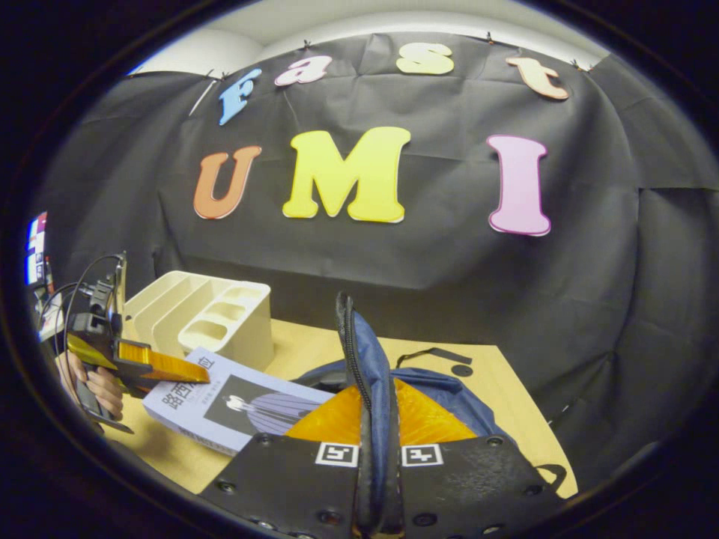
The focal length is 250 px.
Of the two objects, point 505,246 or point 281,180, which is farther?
point 281,180

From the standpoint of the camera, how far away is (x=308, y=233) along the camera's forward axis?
0.69 meters

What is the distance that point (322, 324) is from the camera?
2.368 feet

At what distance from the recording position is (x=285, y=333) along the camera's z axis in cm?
67.1

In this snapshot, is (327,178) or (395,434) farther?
(327,178)

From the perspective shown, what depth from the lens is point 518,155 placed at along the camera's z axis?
0.46m

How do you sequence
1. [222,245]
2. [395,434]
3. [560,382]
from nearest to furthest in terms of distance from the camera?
[395,434]
[560,382]
[222,245]

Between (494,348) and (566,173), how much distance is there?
1.993 feet

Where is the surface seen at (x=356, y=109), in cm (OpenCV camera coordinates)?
(-1.9, -55.7, 60.2)

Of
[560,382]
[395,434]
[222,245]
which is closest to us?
[395,434]

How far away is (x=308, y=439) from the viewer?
2.61 inches

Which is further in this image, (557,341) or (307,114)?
(307,114)

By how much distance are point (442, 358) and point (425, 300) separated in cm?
17.8

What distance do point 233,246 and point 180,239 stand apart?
27.3 cm

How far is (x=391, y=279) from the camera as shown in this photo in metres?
0.63

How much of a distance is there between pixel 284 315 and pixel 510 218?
0.72 m

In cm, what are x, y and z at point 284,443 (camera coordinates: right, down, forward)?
(-2.8, 6.8, 6.2)

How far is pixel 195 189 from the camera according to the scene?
2.438 feet

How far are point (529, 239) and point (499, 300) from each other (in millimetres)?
200

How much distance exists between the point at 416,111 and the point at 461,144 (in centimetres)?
18.1

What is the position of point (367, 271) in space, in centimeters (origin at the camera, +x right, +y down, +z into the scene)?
(2.1, 0.4, 65.0)

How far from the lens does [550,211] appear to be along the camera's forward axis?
18.25 inches

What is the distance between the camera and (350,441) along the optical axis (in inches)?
2.86
